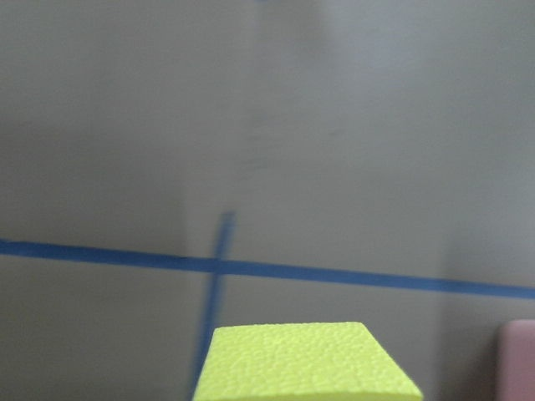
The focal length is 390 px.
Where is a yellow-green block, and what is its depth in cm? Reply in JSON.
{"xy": [302, 361], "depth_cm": 9.1}
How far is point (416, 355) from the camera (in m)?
0.297
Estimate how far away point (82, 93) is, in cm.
26.6
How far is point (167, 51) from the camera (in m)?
0.281
